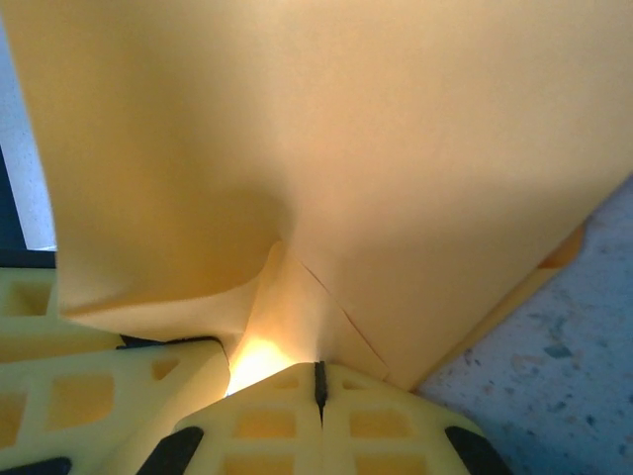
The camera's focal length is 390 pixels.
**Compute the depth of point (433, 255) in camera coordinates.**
2.5 in

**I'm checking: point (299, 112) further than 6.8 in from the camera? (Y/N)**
N

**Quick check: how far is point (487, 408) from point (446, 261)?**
1.0 in

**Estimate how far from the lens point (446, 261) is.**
2.5 in

